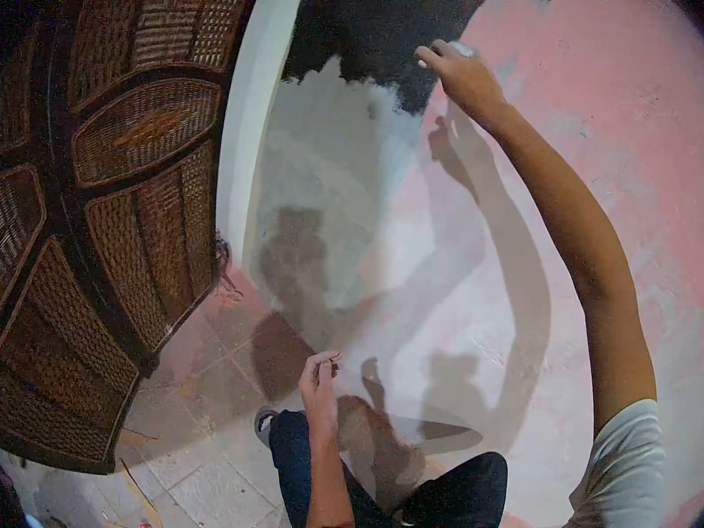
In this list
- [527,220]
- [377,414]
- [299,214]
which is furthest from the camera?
[377,414]

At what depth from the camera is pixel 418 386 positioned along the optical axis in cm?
82.7

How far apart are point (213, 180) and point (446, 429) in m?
1.191

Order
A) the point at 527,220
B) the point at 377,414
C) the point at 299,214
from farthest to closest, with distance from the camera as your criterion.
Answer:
the point at 377,414, the point at 299,214, the point at 527,220

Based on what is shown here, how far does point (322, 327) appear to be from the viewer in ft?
3.388

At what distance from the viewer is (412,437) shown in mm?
965

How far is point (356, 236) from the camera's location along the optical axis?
75.5 cm

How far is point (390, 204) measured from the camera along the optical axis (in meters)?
0.644

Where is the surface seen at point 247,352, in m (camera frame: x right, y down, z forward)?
(-0.466, 0.387, 1.092)

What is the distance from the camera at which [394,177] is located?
61.1 centimetres

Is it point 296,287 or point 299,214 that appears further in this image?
point 296,287

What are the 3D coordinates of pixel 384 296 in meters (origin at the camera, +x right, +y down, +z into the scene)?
(0.096, 0.096, 0.784)

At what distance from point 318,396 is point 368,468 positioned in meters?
0.851

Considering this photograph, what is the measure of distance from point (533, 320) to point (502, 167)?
0.348 m

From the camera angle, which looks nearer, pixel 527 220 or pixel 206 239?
pixel 527 220

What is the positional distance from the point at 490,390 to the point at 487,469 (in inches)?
10.85

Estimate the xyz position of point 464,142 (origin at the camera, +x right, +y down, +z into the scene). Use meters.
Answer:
(0.225, -0.250, 0.475)

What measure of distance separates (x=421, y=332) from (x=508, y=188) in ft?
1.536

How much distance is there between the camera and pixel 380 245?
0.719 meters

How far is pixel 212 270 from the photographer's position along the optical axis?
1061 mm

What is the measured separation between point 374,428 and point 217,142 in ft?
4.033

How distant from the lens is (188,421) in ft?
2.609
